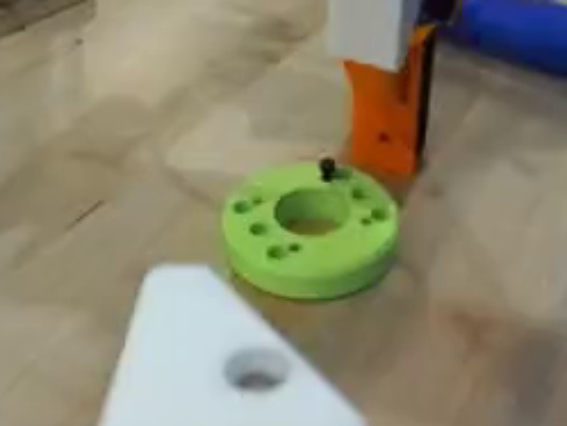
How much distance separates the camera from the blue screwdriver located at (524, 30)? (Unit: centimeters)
55.9 cm.
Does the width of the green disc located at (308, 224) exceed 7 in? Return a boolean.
False
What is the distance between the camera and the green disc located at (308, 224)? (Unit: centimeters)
42.9 cm.
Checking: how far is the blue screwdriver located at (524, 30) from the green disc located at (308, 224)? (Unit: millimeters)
224 mm.
